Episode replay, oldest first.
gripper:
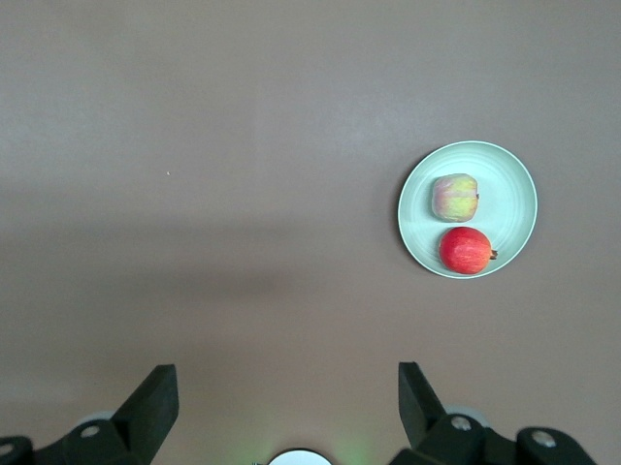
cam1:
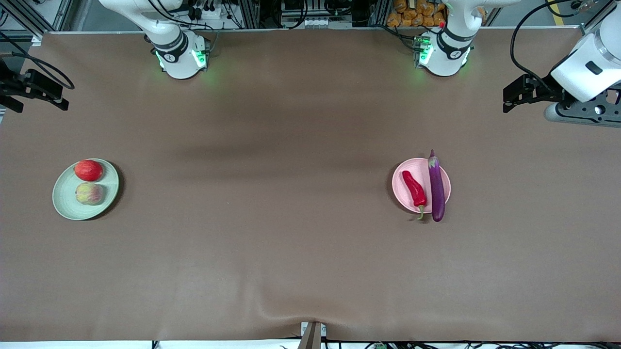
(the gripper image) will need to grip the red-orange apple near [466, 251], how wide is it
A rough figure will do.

0.08 m

